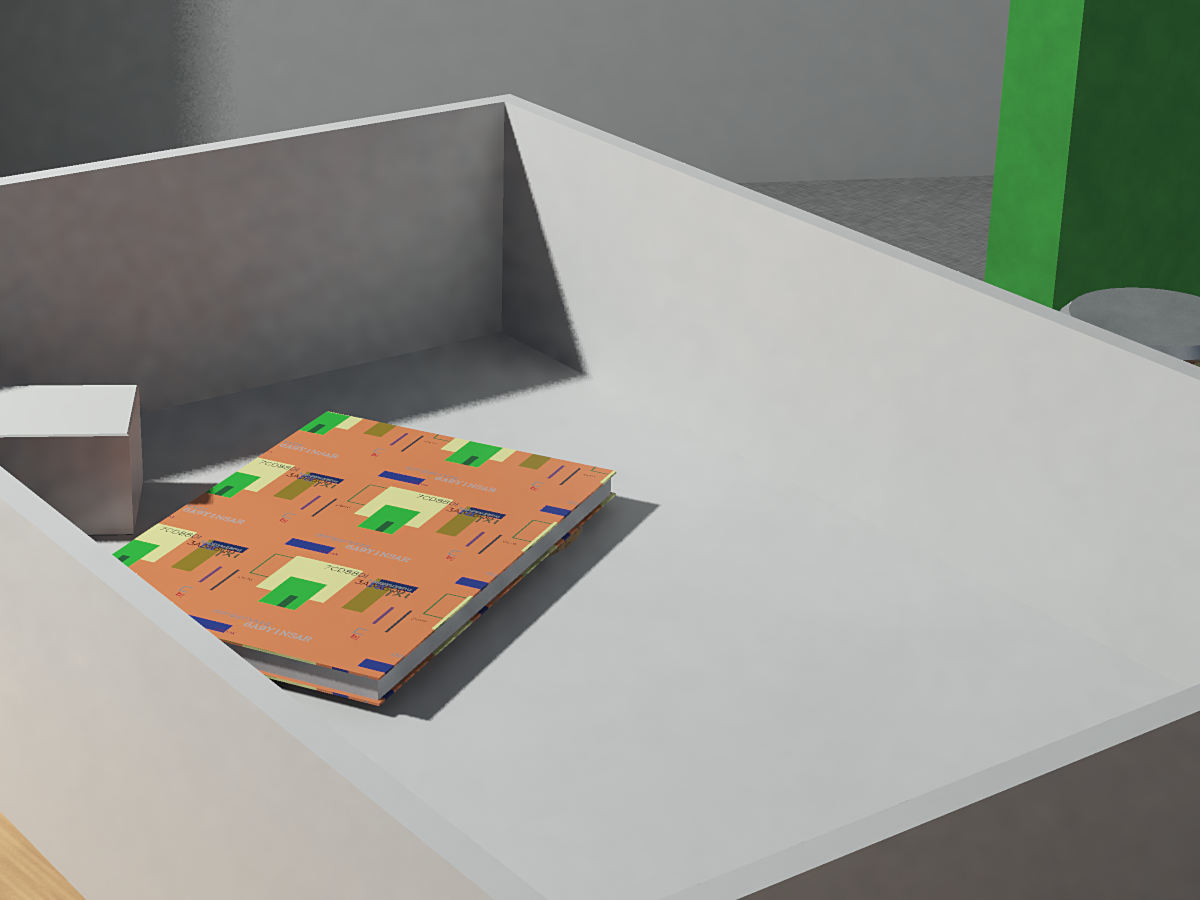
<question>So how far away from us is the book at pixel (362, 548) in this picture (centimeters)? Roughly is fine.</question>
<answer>97</answer>
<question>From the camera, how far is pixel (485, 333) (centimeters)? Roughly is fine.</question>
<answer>123</answer>
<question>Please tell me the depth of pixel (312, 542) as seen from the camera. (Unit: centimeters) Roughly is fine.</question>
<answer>98</answer>
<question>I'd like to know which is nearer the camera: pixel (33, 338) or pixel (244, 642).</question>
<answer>pixel (244, 642)</answer>
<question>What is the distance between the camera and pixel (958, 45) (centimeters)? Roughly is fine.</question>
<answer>441</answer>
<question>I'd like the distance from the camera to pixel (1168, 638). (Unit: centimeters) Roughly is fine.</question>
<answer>92</answer>
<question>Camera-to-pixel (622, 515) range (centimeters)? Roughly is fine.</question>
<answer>104</answer>
